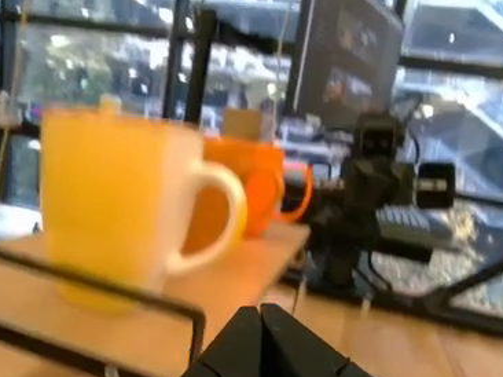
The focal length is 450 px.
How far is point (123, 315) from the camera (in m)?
0.241
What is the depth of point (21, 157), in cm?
315.2
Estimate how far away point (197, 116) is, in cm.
116.7
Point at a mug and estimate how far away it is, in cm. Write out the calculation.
Pixel: (127, 172)
Edges: (40, 184), (243, 222)
Apparent size = √((243 − 40)² + (222 − 184)²) = 207 px
Actual size ≈ 10.4 cm
Distance from the camera = focal length × actual size / apparent size = 450 × 10.4 / 207 = 22.6 cm
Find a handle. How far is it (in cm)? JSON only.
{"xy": [212, 175], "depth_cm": 23.0}
